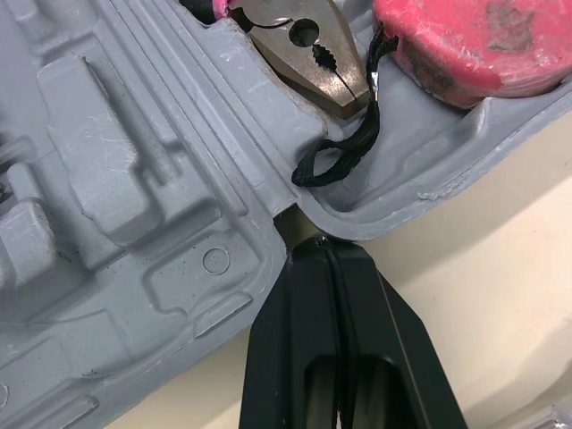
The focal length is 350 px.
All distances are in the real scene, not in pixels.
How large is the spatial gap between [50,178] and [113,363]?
58 mm

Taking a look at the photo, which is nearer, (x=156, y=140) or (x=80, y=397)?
(x=80, y=397)

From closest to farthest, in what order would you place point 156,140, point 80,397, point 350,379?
point 350,379, point 80,397, point 156,140

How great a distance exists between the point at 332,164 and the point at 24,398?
0.331ft

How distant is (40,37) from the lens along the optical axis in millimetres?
121

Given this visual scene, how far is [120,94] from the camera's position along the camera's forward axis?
11.2 cm

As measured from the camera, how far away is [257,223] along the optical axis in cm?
8.9

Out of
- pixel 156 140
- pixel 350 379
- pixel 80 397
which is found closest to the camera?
pixel 350 379

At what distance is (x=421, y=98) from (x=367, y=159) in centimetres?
2.6

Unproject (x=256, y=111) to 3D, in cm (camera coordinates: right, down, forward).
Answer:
(-0.9, -3.0, 10.1)

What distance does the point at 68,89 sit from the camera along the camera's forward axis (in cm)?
10.8

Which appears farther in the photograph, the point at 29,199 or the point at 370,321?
the point at 29,199

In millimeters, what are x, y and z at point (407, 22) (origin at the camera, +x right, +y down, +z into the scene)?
(35, -55, 101)

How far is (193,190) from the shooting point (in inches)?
3.86

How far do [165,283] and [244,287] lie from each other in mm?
26

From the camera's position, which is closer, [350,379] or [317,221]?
[350,379]

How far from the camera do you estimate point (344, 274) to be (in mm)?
75

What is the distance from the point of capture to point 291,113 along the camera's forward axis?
0.099 m

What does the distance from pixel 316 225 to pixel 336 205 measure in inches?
0.54

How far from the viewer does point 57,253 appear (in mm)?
94

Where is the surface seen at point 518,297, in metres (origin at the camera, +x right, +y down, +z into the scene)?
(0.064, 0.023, 0.097)

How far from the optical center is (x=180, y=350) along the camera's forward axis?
83mm

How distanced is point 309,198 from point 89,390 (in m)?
0.072
